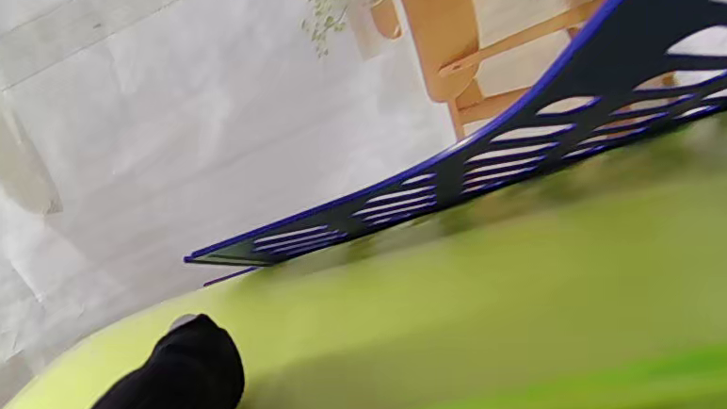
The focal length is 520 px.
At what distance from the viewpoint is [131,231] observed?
55.8 centimetres

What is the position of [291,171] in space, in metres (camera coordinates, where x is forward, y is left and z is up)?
(0.565, 0.080, 0.035)

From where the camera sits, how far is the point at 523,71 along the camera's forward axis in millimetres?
510

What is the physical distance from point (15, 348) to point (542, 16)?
68.3 centimetres

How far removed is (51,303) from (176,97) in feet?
0.97

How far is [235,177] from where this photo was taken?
0.56 m

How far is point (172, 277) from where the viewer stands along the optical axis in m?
0.58

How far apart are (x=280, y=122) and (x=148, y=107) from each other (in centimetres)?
14.0

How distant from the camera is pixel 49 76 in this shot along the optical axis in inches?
20.25

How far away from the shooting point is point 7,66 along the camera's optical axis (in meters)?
0.51

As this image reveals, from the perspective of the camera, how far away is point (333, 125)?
55.8cm

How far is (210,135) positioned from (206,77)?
58 mm

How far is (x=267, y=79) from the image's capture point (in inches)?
21.28

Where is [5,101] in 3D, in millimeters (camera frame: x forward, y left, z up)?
(514, 383, 113)

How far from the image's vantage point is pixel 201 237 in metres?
0.57

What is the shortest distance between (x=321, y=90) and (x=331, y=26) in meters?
0.06

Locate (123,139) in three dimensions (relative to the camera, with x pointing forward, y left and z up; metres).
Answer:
(0.536, 0.259, 0.071)

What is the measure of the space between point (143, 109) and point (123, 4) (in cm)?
10.2
